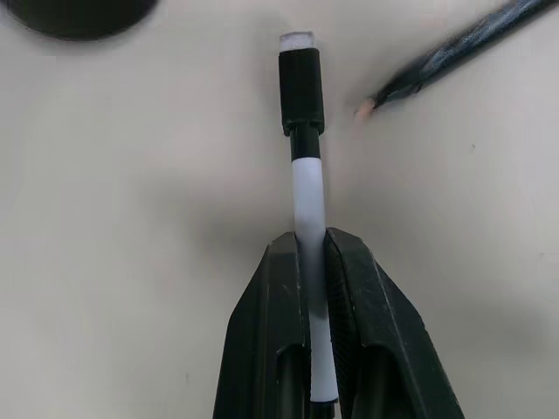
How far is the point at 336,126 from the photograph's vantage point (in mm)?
105

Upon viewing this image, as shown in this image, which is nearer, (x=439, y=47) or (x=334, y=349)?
(x=334, y=349)

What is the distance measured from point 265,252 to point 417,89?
0.227 feet

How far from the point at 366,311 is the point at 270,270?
0.02m

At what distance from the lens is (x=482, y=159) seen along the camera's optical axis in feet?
0.34

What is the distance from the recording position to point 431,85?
107 millimetres

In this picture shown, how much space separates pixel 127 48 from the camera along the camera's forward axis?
0.11 m

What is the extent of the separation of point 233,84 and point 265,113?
0.046 feet

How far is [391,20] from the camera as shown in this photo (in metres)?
0.11

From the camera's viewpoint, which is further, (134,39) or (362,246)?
(134,39)

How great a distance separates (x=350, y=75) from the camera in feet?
0.35

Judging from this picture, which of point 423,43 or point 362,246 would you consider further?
point 423,43

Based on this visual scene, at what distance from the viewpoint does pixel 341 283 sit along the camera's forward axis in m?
0.07

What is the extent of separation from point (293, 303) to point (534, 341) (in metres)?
0.08

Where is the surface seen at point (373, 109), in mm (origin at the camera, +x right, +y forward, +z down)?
(29, 106, -31)

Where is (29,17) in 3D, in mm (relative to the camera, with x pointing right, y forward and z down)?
(-81, 110, -62)

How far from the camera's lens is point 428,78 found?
0.10 metres

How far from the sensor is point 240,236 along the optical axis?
0.323 feet

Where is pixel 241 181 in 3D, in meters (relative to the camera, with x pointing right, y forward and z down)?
(-0.011, 0.102, -0.009)

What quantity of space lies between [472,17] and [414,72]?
0.03 metres

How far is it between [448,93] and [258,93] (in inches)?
2.32
